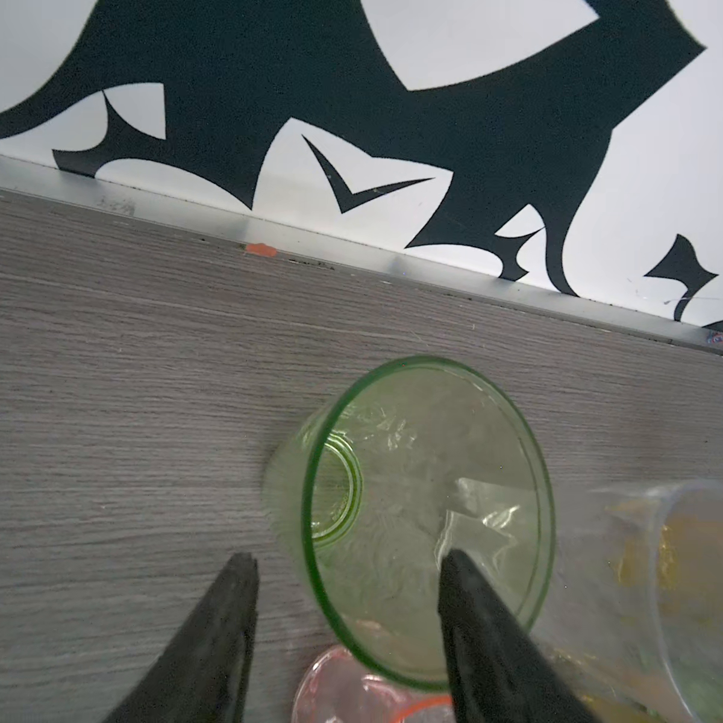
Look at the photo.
(1) What is the two-direction offset between the gripper axis and the short pink tumbler at column 354, row 688? Reply in plain English.
Solution: The end effector points straight at the short pink tumbler at column 354, row 688 after shifting 0.6 cm to the right and 17.1 cm down.
(2) The short pink tumbler at column 354, row 688: still ahead of the fingertips after they advance 3.9 cm in the direction they face?
Solution: Yes.
